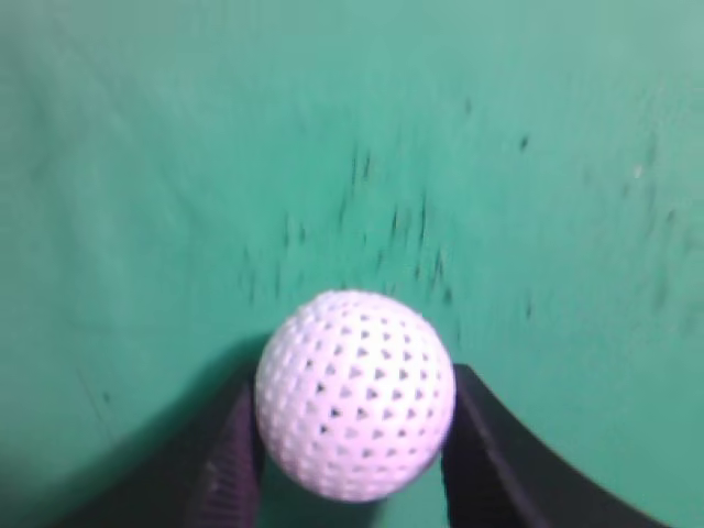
[request] distance from camera to the ball @ (354,394)? (Unit: millimetres) Roughly is fine. Answer in a sentence.
[reply] The distance from the camera to the ball @ (354,394) is 97 mm.
[request] Which is the closer of the two, pixel (43,333) or pixel (99,507)? Answer in a sentence.
[reply] Of pixel (43,333) and pixel (99,507), nearest the camera position is pixel (99,507).
[request] At what distance from the camera does pixel (271,246) appear? (Unit: millimetres) Roughly is fine. Answer in a sentence.
[reply] From the viewpoint of this photo, pixel (271,246) is 142 mm away.
[request] Between pixel (570,182) and the ball @ (354,394), what's the distance? (Unit: millimetres) Roughly is fine. Answer in a sentence.
[reply] A straight line from pixel (570,182) to the ball @ (354,394) would be 84 mm long.
